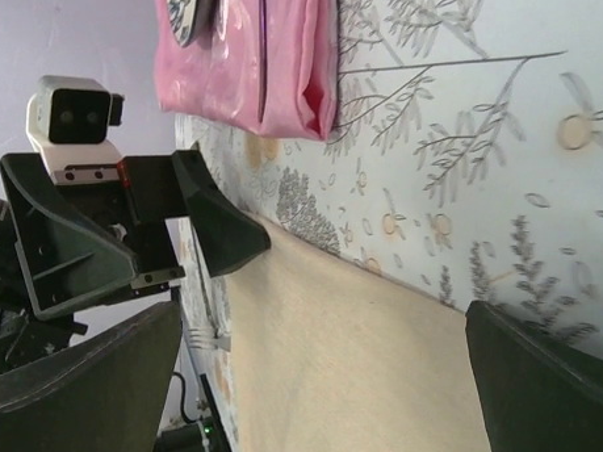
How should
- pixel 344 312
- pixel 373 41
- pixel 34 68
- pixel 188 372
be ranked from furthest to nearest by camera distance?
pixel 188 372, pixel 34 68, pixel 344 312, pixel 373 41

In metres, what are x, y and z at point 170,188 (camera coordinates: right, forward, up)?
(-0.097, 0.389, 0.027)

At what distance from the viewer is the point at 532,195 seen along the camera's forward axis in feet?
0.417

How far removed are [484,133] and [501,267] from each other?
0.037 m

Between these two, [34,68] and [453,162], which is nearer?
[453,162]

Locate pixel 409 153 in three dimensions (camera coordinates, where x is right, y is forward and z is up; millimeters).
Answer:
(37, 178, 25)

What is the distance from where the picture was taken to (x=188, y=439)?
0.580 metres

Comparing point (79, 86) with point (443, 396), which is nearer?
point (443, 396)

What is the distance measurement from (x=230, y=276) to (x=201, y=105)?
14.7 cm

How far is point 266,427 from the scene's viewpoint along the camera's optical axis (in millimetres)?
389

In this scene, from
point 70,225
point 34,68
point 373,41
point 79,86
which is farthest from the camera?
point 34,68

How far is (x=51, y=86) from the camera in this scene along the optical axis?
1.142ft

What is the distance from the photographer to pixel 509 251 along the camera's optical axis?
136 millimetres

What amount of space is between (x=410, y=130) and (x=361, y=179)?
40mm

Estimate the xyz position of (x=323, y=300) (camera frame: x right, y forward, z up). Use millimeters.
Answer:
(11, 260, -38)

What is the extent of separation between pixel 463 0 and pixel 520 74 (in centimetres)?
3.3

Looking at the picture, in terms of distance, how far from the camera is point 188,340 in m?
0.778

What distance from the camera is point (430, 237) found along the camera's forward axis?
0.170 meters

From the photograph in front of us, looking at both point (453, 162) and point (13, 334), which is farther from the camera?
point (13, 334)

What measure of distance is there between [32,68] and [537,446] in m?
0.719

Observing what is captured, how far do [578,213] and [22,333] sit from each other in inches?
15.75

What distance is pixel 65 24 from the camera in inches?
25.69

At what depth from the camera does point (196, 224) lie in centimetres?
38.4
